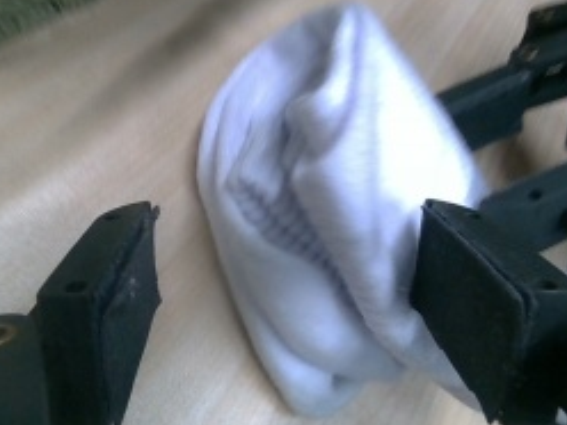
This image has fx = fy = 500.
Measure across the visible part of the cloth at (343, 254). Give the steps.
Physical size ≈ 9.3 cm
Endpoints: (336, 6), (348, 398)
Size in the image = √((348 − 336)² + (398 − 6)²) = 392 px
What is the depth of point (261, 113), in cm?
10.4
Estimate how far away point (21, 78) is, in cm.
10.8
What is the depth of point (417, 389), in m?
0.146
